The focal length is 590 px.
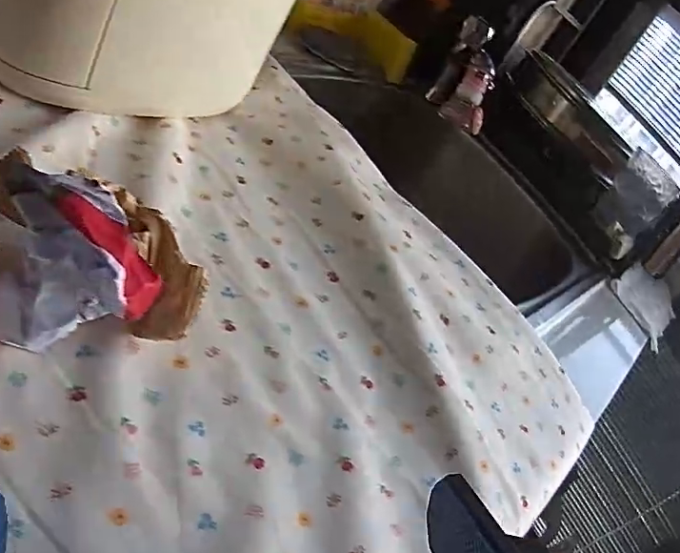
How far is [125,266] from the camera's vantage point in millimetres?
200

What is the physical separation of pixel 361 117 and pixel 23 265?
0.550 m

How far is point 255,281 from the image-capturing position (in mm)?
315

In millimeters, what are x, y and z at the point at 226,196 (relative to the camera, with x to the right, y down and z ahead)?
(-69, -50, 355)

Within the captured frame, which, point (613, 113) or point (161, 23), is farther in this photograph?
point (613, 113)

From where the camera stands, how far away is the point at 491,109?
73.5 centimetres

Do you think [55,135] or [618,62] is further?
[618,62]

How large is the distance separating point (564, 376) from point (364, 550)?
0.832 feet

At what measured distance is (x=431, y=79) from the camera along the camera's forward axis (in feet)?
2.471

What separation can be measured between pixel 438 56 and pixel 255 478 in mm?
668

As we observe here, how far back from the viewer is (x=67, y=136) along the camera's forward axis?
308 mm

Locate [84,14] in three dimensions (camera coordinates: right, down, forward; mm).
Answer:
(-134, -149, 280)

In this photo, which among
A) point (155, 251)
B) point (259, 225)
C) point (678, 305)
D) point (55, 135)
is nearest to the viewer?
point (155, 251)

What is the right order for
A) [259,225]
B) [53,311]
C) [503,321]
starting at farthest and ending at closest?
1. [503,321]
2. [259,225]
3. [53,311]

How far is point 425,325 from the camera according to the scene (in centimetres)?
35.1

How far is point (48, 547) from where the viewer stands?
165 mm

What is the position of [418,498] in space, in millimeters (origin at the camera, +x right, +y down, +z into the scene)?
(42, 107, 273)

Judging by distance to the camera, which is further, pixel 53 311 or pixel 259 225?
pixel 259 225

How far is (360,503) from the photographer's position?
251 mm

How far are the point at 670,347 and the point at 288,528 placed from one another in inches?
33.64

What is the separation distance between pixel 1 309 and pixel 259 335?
129 mm

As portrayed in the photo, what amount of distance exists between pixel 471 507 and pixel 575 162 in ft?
2.234

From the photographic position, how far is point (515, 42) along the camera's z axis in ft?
2.467
